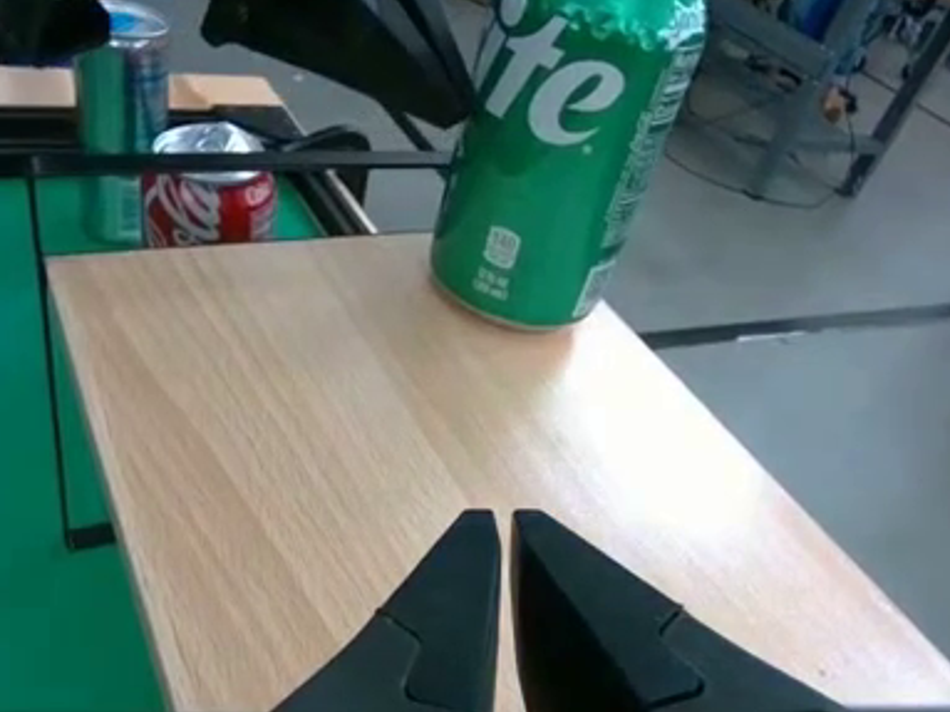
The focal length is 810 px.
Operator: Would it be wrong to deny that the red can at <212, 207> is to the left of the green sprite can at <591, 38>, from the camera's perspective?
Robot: Yes
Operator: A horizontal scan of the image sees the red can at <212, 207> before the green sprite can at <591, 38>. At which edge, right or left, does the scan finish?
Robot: Right
